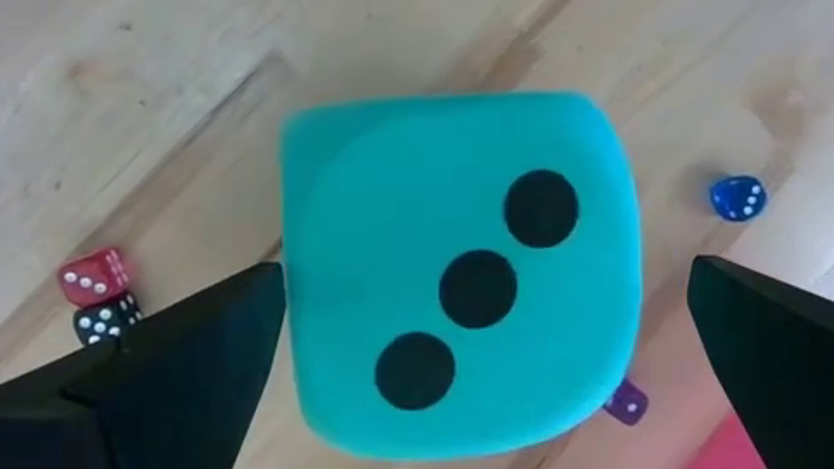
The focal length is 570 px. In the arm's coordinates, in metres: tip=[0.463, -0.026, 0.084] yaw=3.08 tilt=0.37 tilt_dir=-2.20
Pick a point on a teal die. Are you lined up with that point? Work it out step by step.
Teal die: pixel (459, 295)
Where the gripper would land: (488, 285)
Offset right in the picture: about -0.006 m
Offset up in the picture: about -0.001 m
Picture right, in the arm's axes = (cos(yaw), sin(yaw)) = (cos(3.08), sin(3.08)) = (-0.998, 0.062)
Picture up, in the arm's axes = (-sin(yaw), cos(yaw)) = (-0.062, -0.998)
Move = offset right * picture right + offset up * picture up = -0.006 * (-0.998, 0.062) + (-0.001) * (-0.062, -0.998) = (0.006, 0.001) m
New position = tip + move = (0.463, -0.026) + (0.006, 0.001) = (0.469, -0.025) m
Distance to move = sqrt(0.006^2 + 0.001^2) = 0.006 m
Lined up (within 0.02 m)? 0.006 < 0.02, so yes
